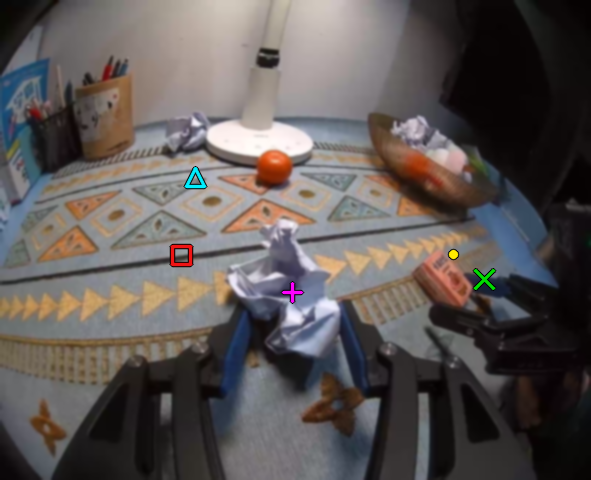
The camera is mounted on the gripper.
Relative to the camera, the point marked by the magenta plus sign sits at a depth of 11.3 cm.
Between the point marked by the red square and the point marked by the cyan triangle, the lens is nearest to the point marked by the red square.
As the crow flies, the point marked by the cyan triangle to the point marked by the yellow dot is 32.1 cm.
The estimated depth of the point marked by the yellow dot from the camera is 23.1 cm.
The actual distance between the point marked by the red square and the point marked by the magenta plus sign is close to 9.9 cm.
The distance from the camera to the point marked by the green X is 16.7 cm.
